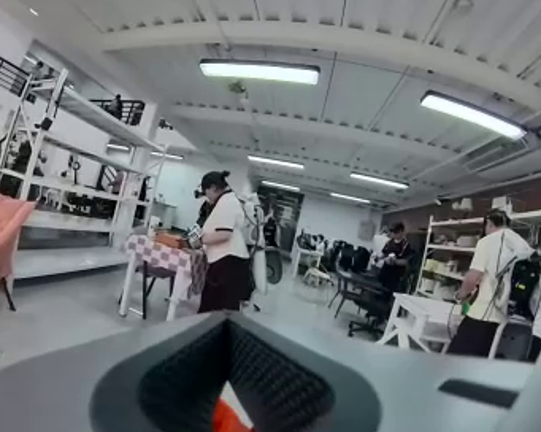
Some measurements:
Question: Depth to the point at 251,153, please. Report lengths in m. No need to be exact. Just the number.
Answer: 4.70

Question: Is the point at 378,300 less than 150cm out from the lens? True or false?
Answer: false

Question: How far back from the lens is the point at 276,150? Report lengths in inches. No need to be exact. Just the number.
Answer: 185

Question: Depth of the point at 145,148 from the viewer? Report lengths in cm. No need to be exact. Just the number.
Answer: 309

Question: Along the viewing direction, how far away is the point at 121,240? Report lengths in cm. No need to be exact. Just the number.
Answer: 310

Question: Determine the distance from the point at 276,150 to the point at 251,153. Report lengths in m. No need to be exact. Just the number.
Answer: 0.51

